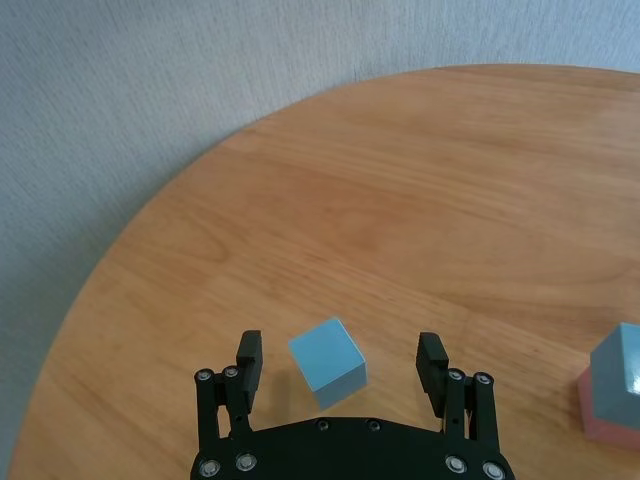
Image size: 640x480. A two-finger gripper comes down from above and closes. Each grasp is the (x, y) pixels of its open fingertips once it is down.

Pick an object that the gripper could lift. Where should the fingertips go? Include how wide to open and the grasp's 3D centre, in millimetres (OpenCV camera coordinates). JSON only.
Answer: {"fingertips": [[288, 394], [371, 347]], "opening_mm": 53, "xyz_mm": [8, 70, 216]}

